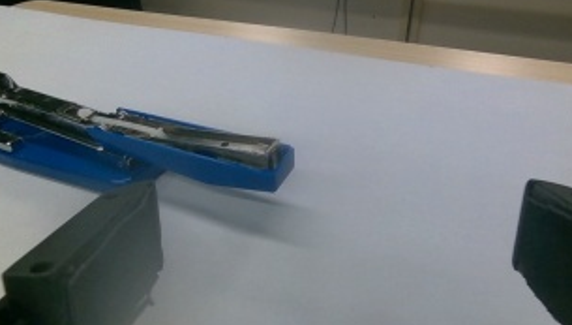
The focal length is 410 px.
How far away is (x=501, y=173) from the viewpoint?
226 millimetres

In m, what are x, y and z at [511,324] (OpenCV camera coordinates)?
(0.088, 0.063, 0.154)

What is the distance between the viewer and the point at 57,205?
0.723 feet

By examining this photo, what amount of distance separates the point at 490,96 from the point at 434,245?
16.1cm

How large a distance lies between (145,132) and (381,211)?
13.0 cm

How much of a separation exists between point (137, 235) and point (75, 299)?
0.023m

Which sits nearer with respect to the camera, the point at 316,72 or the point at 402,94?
the point at 402,94

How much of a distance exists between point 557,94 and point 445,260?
19.8 centimetres

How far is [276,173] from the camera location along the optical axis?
0.599 ft

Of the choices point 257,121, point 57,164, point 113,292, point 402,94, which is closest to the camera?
point 113,292

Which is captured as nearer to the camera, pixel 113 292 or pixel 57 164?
pixel 113 292

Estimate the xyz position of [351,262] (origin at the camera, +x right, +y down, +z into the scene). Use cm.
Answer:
(3.0, 4.5, 18.2)

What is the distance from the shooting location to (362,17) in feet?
4.638

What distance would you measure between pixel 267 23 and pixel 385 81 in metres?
1.291

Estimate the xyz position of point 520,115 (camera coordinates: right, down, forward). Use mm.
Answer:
(161, -32, 273)

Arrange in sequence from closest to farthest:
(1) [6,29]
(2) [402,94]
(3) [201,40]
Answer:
1. (2) [402,94]
2. (3) [201,40]
3. (1) [6,29]

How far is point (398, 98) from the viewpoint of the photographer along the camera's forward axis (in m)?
0.300

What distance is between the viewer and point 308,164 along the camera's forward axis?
241 millimetres

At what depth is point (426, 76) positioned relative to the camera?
0.326m

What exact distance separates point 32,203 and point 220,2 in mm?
1452

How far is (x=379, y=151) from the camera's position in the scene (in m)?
0.249

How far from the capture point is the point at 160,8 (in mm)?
1629
